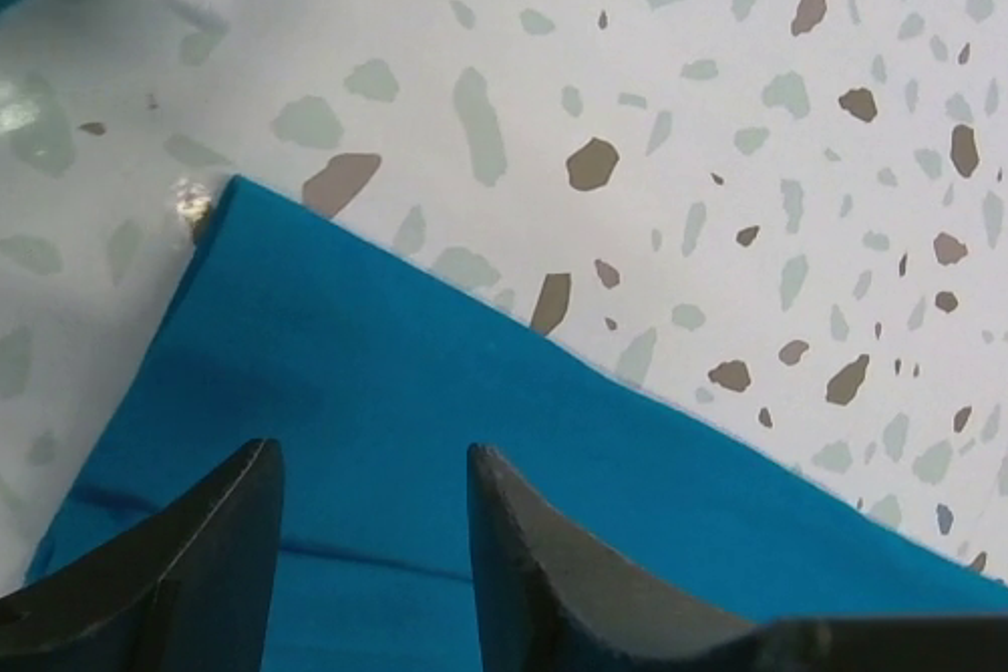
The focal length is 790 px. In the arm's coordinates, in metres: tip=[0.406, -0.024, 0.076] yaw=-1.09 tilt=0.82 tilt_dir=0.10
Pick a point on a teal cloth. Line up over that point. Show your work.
Teal cloth: at (302, 337)
Where the gripper would land: (291, 400)
Error right in the picture ≈ 0.003 m
Error up in the picture ≈ 0.016 m
Picture right, in the arm's axes = (cos(yaw), sin(yaw)) = (cos(-1.09), sin(-1.09)) = (0.462, -0.887)
Picture up, in the arm's axes = (-sin(yaw), cos(yaw)) = (0.887, 0.462)
Move = error right × picture right + error up × picture up = 0.003 × (0.462, -0.887) + 0.016 × (0.887, 0.462) = (0.016, 0.005) m
Goal = tip + move = (0.406, -0.024) + (0.016, 0.005) = (0.422, -0.019) m
Length of the move = √(0.016² + 0.005²) = 0.017 m
Lined up before moving (within 0.02 m)? 0.017 < 0.02, so yes
